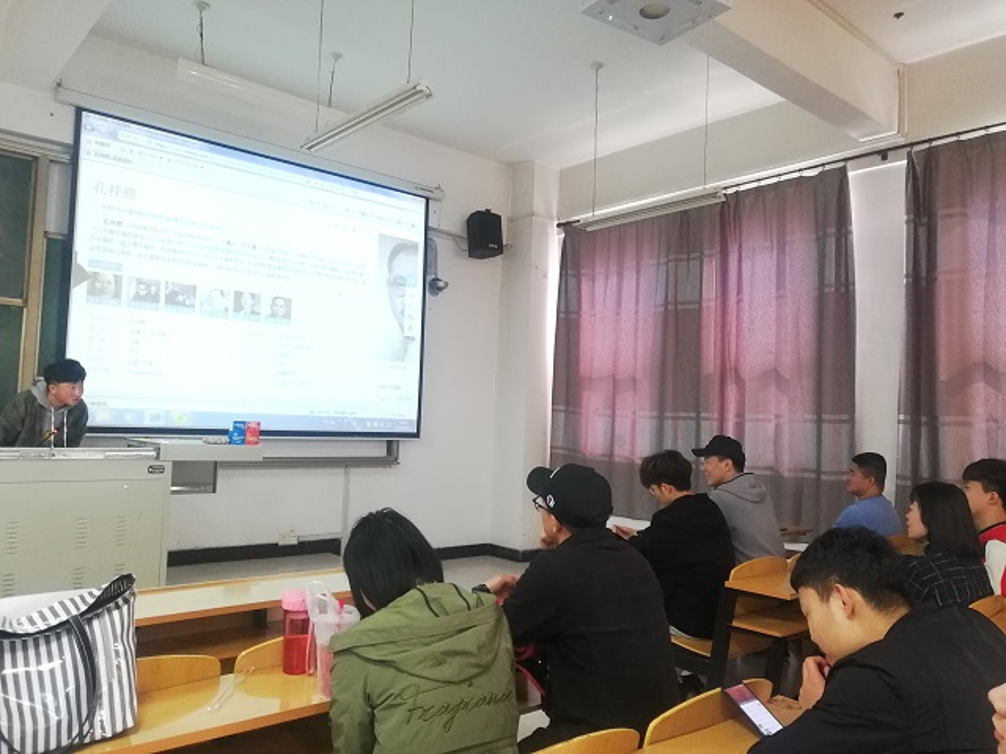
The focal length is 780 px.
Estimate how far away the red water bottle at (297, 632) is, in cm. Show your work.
Edge pixels: (295, 590), (296, 675)
Real size ~ 19.5 cm
Apparent size = sqrt((296 - 295)**2 + (675 - 590)**2) = 85 px
Distance = focal length * real size / apparent size = 780 * 19.5 / 85 = 178.9 cm
